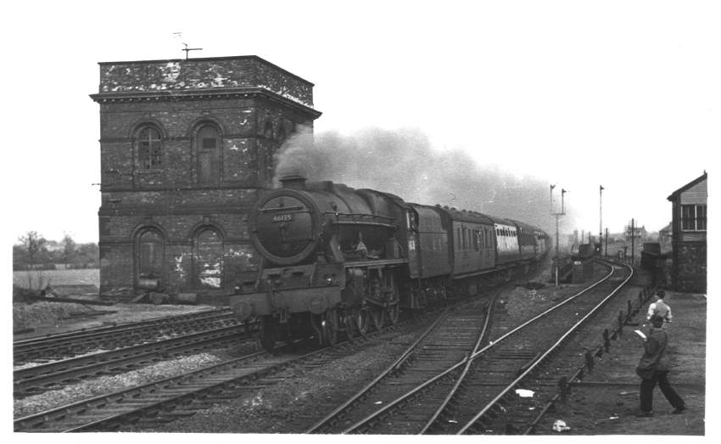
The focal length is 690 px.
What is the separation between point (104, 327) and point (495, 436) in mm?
13598

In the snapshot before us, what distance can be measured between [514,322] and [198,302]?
12.8m

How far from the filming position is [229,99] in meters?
26.6

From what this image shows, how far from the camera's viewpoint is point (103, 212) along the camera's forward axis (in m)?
27.3

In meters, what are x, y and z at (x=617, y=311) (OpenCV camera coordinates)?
(7.64, 2.67, 20.58)

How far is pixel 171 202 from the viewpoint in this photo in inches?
1064

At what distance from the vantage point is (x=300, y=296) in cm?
1315

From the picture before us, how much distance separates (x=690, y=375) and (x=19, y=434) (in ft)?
32.1

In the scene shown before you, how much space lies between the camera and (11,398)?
877cm

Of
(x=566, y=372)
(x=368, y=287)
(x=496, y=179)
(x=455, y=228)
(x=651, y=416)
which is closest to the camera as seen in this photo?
(x=651, y=416)

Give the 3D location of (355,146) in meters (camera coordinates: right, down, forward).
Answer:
(-0.15, -2.35, 21.61)

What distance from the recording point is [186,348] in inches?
583

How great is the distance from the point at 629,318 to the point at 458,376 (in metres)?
8.14

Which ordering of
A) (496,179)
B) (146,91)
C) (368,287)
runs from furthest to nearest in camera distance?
(496,179) > (146,91) > (368,287)

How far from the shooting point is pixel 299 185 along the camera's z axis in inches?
569

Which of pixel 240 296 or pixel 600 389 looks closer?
pixel 600 389

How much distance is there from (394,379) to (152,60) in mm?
19681

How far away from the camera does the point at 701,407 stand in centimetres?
911

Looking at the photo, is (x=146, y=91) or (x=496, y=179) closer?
(x=146, y=91)

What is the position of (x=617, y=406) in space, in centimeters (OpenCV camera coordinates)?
(350, 250, 943)

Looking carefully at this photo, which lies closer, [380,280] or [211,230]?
[380,280]

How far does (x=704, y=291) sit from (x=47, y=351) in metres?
20.3

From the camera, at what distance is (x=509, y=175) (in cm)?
4212
